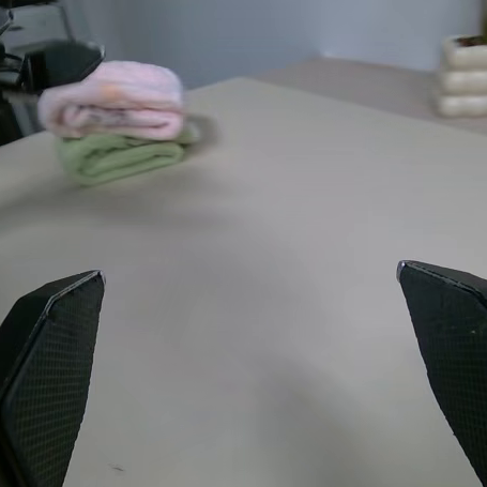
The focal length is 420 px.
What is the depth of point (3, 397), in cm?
5.7
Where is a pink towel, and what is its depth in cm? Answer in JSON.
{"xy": [116, 94], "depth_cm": 45.0}
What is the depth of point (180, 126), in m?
0.482
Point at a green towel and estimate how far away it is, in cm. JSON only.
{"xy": [118, 156], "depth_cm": 47.1}
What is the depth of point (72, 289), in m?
0.081
